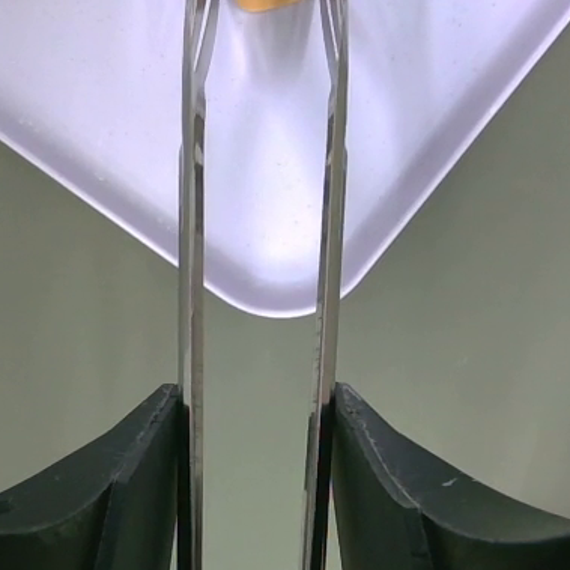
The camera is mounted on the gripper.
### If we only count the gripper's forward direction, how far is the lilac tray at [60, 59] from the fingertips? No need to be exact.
12 cm

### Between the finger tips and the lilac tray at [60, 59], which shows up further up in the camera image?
the lilac tray at [60, 59]

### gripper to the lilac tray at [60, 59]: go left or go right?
left

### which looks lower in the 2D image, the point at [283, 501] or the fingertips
the point at [283, 501]

